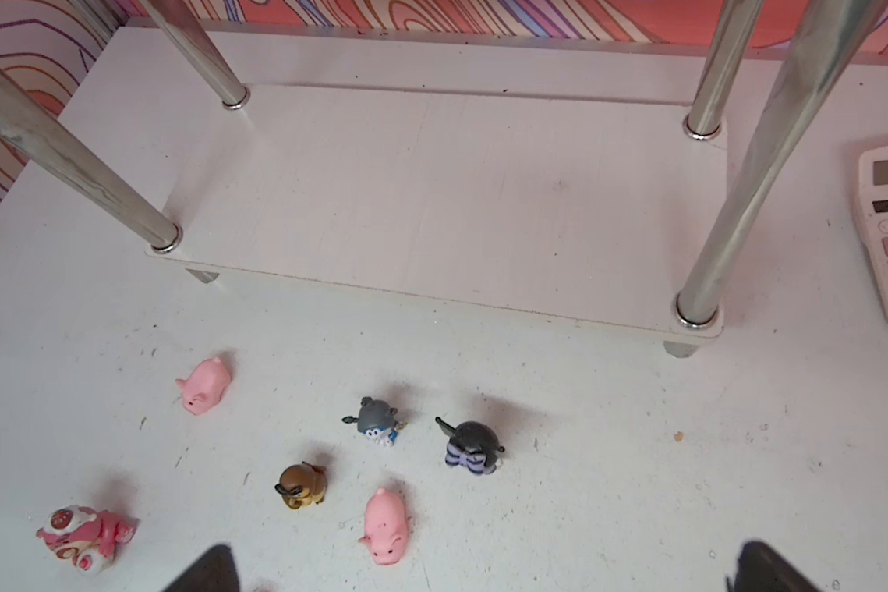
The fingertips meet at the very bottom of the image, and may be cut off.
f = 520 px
teleop check: sideways distance from claw to the brown figurine?
left by 0.142 m
Approach-axis distance from fingertips to the brown figurine, please.
approx. 0.229 m
